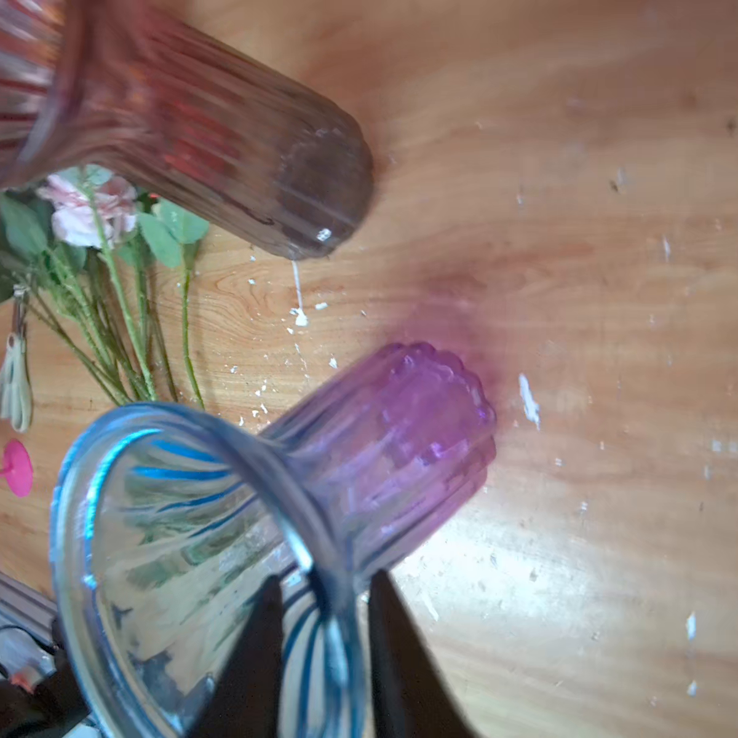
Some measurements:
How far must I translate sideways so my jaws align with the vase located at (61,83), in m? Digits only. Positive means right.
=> -0.076
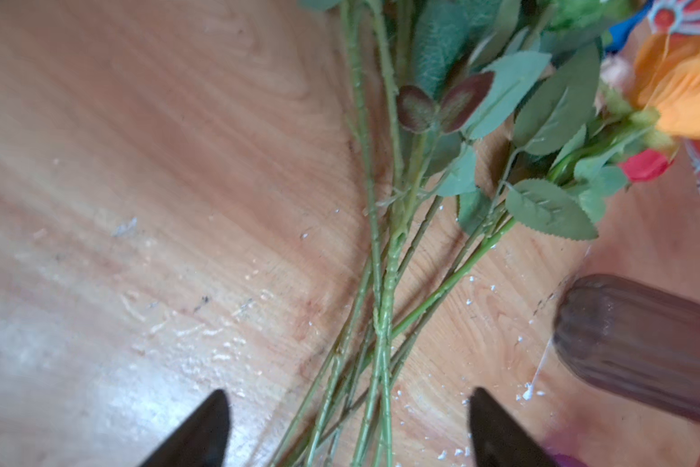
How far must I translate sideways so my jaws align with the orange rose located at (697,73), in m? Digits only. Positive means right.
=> 0.225
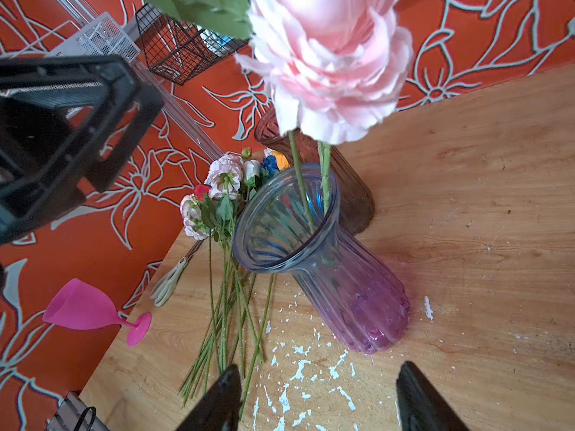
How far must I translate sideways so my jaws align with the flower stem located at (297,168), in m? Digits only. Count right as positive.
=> -0.016
